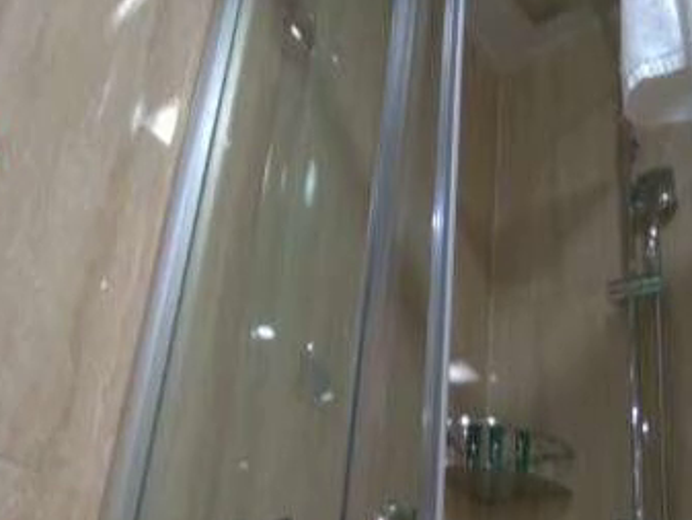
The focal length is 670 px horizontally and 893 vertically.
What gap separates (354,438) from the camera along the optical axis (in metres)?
0.628

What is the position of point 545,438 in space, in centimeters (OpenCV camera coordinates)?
(44.9, 30.1, 145.5)

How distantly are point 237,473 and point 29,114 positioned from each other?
0.435m

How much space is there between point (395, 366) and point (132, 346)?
0.437m

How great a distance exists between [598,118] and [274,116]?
936mm

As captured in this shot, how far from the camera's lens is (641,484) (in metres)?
1.248

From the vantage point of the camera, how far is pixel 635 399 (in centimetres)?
132.7

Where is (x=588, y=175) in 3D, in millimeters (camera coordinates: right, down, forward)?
(590, -155, 1585)

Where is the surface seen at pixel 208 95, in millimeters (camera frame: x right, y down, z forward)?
(-207, -187, 1066)

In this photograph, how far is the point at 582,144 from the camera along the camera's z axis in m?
1.626

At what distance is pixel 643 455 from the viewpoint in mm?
1266

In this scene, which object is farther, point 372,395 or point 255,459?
point 255,459

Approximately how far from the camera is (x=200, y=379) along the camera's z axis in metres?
0.874

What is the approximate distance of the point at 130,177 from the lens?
3.204 ft

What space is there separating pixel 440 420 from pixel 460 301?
1.007 meters

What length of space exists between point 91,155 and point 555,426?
1.029 metres

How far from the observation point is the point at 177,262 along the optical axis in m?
0.972

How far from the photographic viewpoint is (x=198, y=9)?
112.3 centimetres

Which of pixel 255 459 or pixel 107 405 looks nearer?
pixel 255 459

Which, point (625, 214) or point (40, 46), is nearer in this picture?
point (40, 46)

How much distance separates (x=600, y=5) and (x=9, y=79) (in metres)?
1.089

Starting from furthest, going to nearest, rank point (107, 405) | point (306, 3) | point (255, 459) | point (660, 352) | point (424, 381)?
point (660, 352), point (306, 3), point (107, 405), point (255, 459), point (424, 381)

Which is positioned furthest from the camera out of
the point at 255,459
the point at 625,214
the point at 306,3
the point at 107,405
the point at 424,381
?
the point at 625,214
